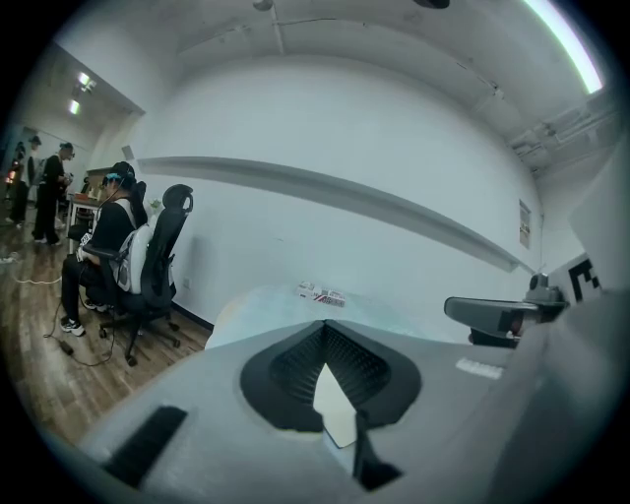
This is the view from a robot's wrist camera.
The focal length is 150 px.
Prompt: Check whether the small printed box near (x=322, y=294) lies at a greater depth than pixel (x=200, y=251).
Options: Yes | No
Response: No

Prompt: Is pixel (x=295, y=138) at a shallower depth than pixel (x=213, y=175)?
Options: No | Yes
Response: Yes

Prompt: What depth would a depth sensor at the camera report for pixel (x=366, y=252)?
Options: 514mm | 1508mm | 1053mm | 736mm
Response: 1053mm

Prompt: depth from camera for pixel (x=279, y=258)
Options: 1076mm | 4137mm | 549mm | 2110mm
Response: 1076mm

Prompt: What's the camera's distance to pixel (x=198, y=287)?
Options: 2285mm | 1105mm
Response: 1105mm

Prompt: Is pixel (x=216, y=260) out past 2000mm from the camera?
Options: Yes | No
Response: No

Prompt: Could you work out the distance between the small printed box near (x=322, y=294) and pixel (x=213, y=175)?
Options: 1377mm | 773mm | 434mm
Response: 1377mm

